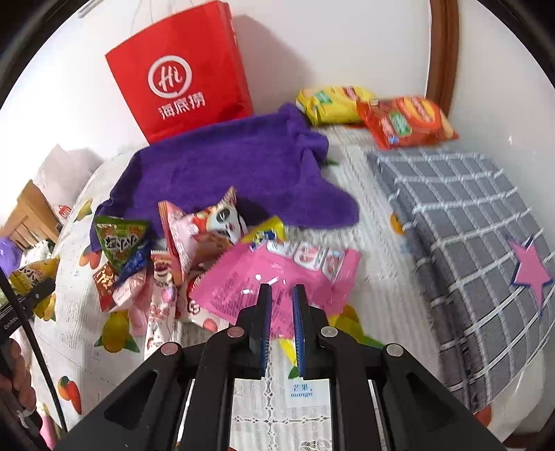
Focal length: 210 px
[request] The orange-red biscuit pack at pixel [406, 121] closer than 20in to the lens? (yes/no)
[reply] yes
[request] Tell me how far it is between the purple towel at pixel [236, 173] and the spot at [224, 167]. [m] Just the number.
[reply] 0.031
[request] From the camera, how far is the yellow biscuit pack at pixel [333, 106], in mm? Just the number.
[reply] 317
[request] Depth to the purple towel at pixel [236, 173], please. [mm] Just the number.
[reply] 289
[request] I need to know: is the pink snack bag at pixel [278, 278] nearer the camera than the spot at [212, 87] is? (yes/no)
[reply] yes
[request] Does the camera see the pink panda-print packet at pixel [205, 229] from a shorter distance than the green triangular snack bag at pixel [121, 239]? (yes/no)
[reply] yes
